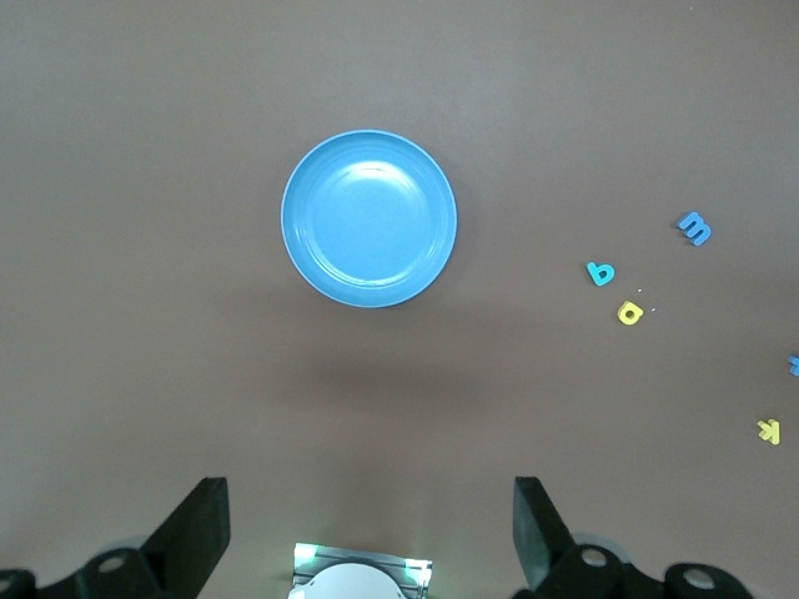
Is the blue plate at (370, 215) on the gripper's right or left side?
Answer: left
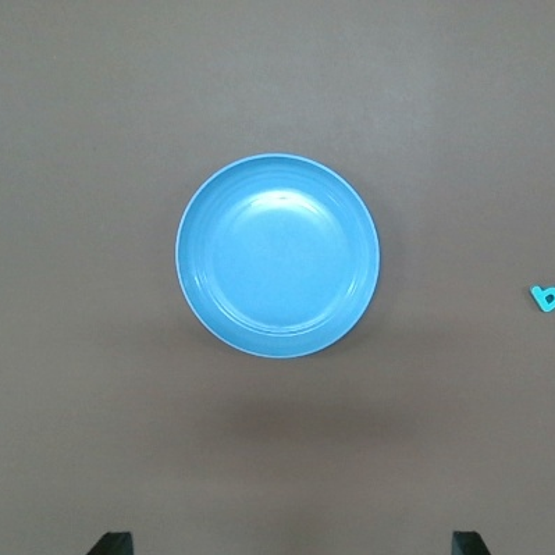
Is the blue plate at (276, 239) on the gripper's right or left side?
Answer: left
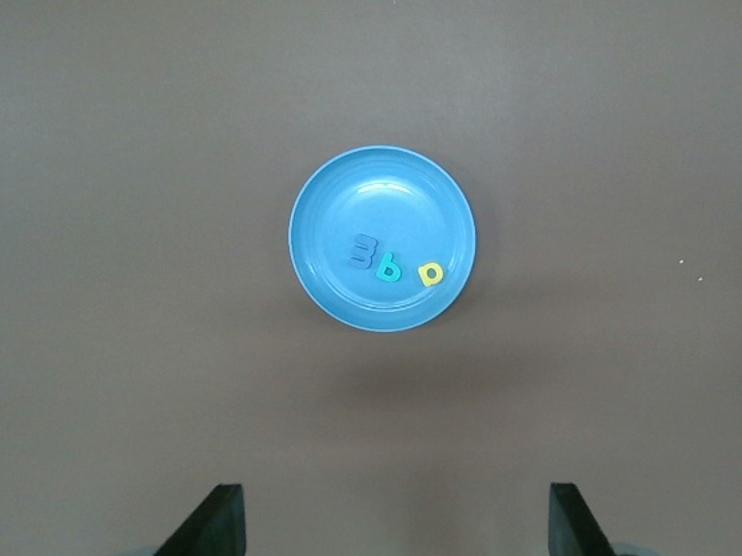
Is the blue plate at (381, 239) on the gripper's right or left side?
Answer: left
